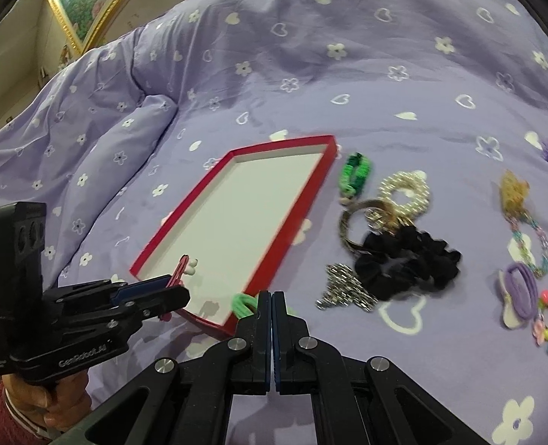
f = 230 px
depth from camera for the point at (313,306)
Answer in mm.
I'd say 179 mm.
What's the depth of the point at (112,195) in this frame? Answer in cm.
Depth: 59.4 cm.
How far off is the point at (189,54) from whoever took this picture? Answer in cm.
Roughly 53.6 cm.
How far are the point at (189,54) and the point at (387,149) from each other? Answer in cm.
About 63.1 cm.
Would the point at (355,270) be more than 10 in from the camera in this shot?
No.
